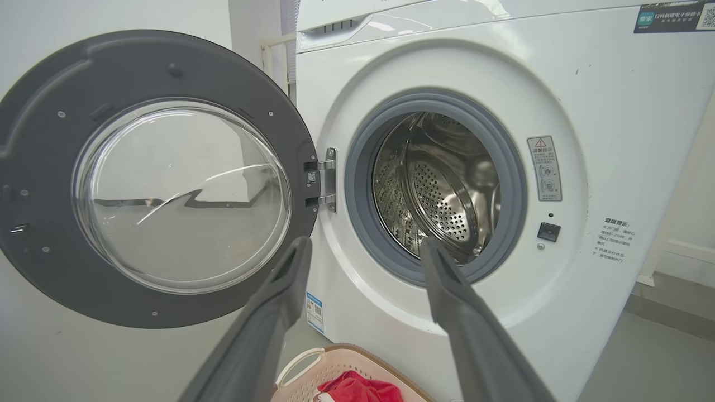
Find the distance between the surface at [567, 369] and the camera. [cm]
35.7 cm
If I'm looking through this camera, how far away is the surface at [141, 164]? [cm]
37.8 cm
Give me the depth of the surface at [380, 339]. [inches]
23.7 in
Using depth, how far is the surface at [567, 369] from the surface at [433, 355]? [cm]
21.2 cm
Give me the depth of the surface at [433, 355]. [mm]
509 mm
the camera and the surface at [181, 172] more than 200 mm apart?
Yes
